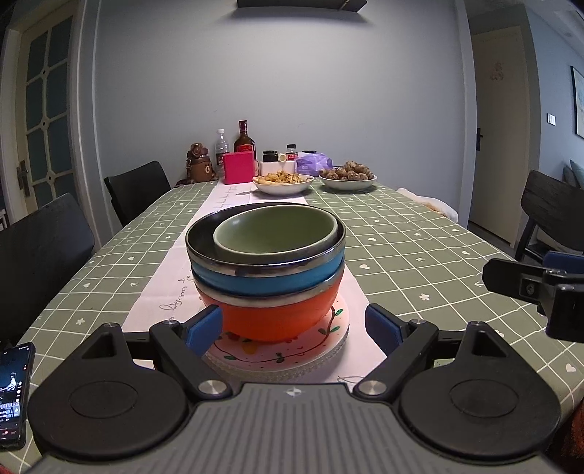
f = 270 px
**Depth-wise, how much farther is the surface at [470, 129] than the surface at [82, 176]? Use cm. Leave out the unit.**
20.1

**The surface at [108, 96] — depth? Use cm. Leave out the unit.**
97.0

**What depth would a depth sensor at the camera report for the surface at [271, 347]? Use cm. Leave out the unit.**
21.4

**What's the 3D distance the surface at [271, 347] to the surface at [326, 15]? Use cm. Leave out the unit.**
143.8

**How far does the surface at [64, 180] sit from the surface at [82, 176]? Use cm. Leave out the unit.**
30.8

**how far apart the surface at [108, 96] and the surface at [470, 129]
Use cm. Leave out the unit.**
200.2

